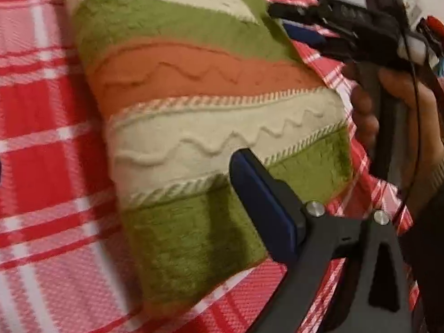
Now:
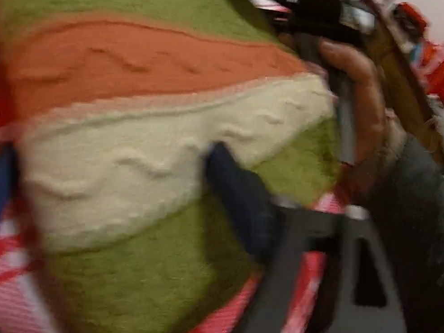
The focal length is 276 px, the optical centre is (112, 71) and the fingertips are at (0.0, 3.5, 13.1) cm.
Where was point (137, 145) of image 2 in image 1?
[195, 130]
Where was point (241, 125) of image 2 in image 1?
[271, 124]
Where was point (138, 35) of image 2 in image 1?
[194, 55]
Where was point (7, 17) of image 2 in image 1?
[92, 37]
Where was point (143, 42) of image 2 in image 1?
[198, 59]
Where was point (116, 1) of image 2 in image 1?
[175, 28]
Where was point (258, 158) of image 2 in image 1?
[285, 152]
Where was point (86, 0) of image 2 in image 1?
[153, 27]
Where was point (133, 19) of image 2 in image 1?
[189, 42]
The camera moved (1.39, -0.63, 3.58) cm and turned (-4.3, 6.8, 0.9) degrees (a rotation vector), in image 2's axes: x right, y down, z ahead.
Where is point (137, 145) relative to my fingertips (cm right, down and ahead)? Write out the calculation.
Same point in image 1: (195, 130)
Lens distortion: small
Without the rotation = (195, 130) rotated by (4.3, -6.8, -0.9) degrees = (160, 106)
Disparity in y = 106 - 145 = -39 px
Pixels from centre = 106 - 71 = 35 px
Depth = (focal length * move down - pixels from centre * move ahead) / disparity = (276 * (-0.63) - 35 * 3.58) / (-39) = (-173.88 - 125.3) / (-39) = -299.18 / (-39) = 7.7 cm
Right of the camera = (x - centre x) * depth / focal length = (137 - 112) * 7.7 / 276 = 0.7 cm
Down from the camera = (y - centre y) * depth / focal length = (145 - 71) * 7.7 / 276 = 2.1 cm
From the fingertips = (right, down, depth) - fingertips = (0.7, 2.1, 7.7) - (0.0, 3.5, 13.1) = (0.7, -1.4, -5.4) cm
Is that point where the fingertips would close? no
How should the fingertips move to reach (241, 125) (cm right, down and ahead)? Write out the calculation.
Same point in image 1: (271, 124)
Lens distortion: too large to triangulate
Depth: about 11.5 cm
Right of the camera: about 5.9 cm
Down from the camera: about 2.4 cm
From the fingertips = (right, down, depth) - fingertips = (5.9, 2.4, 11.5) - (0.0, 3.5, 13.1) = (5.9, -1.1, -1.6) cm
Is that point where the fingertips would close? no
